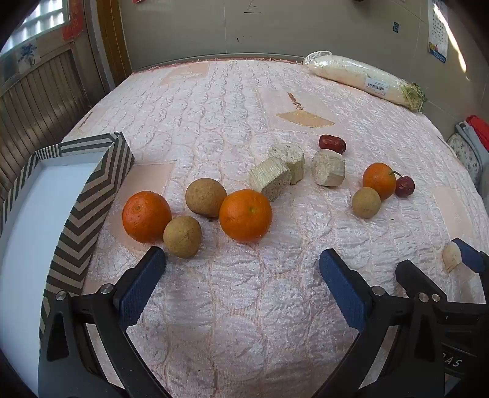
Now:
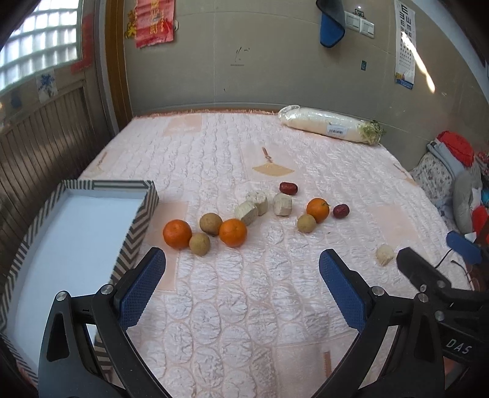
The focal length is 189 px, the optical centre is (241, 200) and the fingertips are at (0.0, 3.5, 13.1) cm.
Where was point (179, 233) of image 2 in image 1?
[144, 217]
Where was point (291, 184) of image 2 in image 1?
[337, 139]
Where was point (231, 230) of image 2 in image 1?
[242, 214]
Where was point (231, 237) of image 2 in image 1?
[240, 227]
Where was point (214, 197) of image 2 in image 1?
[217, 154]
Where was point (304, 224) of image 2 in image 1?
[368, 204]
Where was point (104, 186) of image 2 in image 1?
[70, 149]
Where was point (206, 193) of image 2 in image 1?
[205, 147]
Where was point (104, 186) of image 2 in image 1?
[71, 150]
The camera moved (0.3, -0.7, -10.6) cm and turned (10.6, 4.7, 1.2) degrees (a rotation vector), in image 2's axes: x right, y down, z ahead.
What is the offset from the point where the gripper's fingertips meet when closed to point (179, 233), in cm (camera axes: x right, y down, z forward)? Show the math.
Match in image 1: (144, 217)
Lens distortion: noticeable, but triangulation still works here
Corrected for the turn = (144, 217) rotated by (-10.6, -4.7, -1.2) degrees = (120, 257)
Shift in x = 120 − 179 = -59 px
Pixels from centre = 120 − 241 = -121 px
Depth = (focal length × move right − pixels from centre × move ahead) / shift = (189 × 0.3 − (-121) × (-10.6)) / (-59) = (56.7 − 1282.6) / (-59) = -1225.9 / (-59) = 20.8 cm
Right of the camera ≈ -7.1 cm
Down from the camera ≈ 3.8 cm
From the fingertips = (right, down, depth) − fingertips = (-7.1, 3.8, 20.8) − (0.0, 3.5, 13.1) = (-7.1, 0.3, 7.7) cm
Is that point where the fingertips would close? no
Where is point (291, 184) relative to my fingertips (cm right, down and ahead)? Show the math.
Match in image 1: (337, 139)
Lens distortion: too large to triangulate
Estimated depth ≈ 28.7 cm
Right of the camera ≈ 7.8 cm
Down from the camera ≈ -2.4 cm
From the fingertips = (right, down, depth) − fingertips = (7.8, -2.4, 28.7) − (0.0, 3.5, 13.1) = (7.8, -5.9, 15.6) cm
Is that point where the fingertips would close? no
